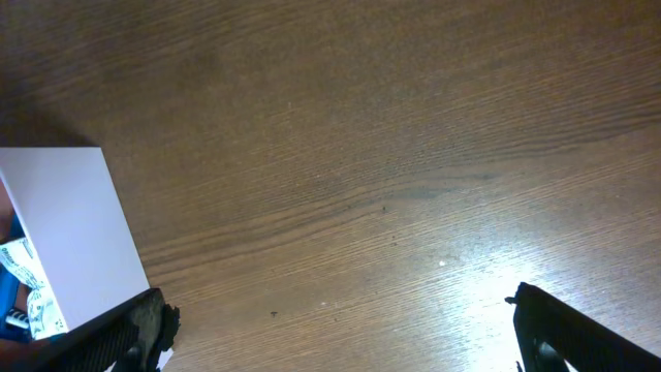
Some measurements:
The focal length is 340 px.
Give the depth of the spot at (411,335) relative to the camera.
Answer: 0.300 m
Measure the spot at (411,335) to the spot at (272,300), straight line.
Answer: 0.129 m
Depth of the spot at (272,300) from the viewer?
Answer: 0.293 m
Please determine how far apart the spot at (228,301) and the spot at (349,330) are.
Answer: 0.110 m
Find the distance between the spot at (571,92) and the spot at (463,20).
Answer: 0.110 m
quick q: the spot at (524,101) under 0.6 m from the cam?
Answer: yes
